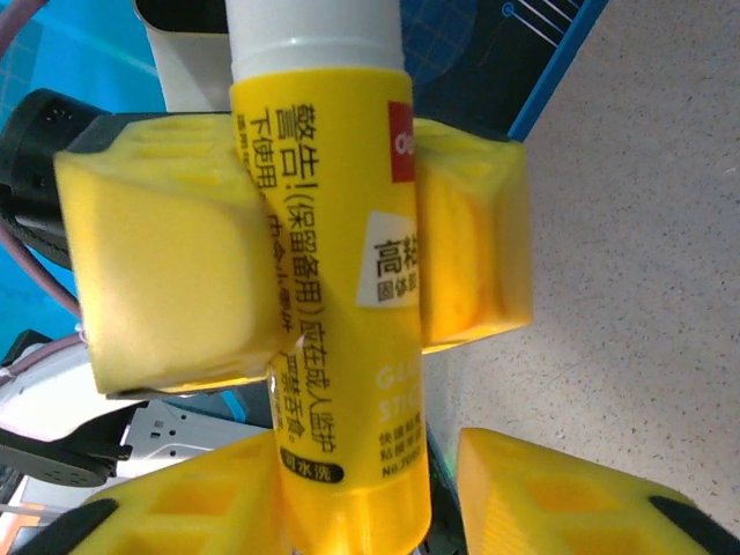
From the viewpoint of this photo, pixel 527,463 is 2.9 in away.
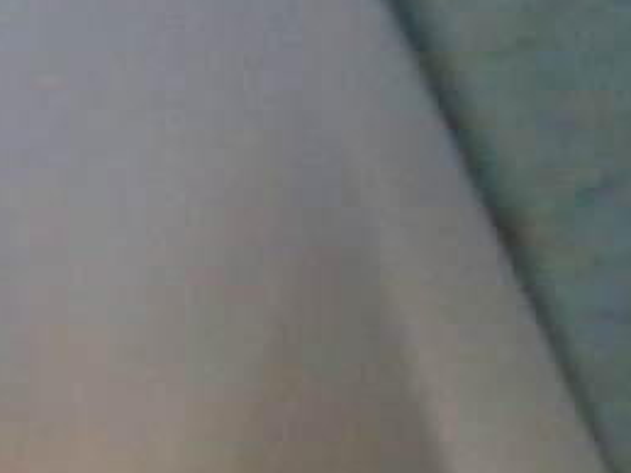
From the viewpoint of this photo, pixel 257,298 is 2.7 in away.
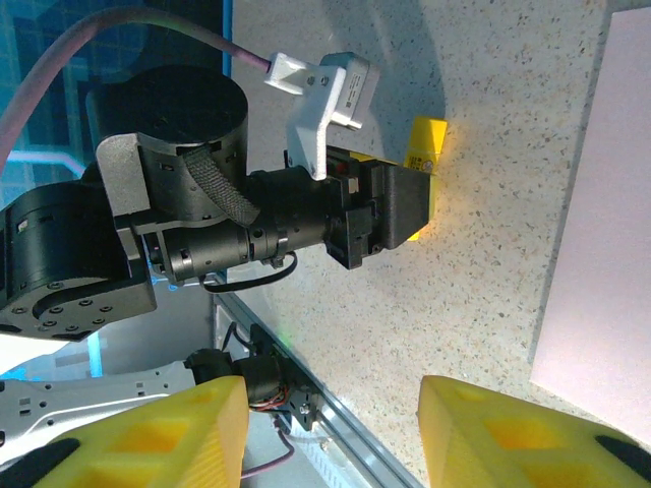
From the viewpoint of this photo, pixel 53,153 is 24.5 in away.
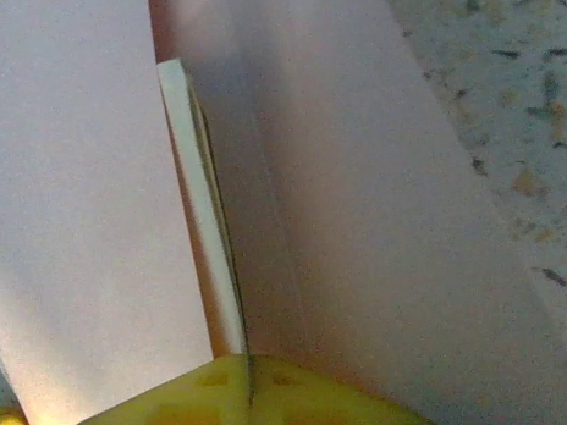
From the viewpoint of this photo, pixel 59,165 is 4.1 in away.
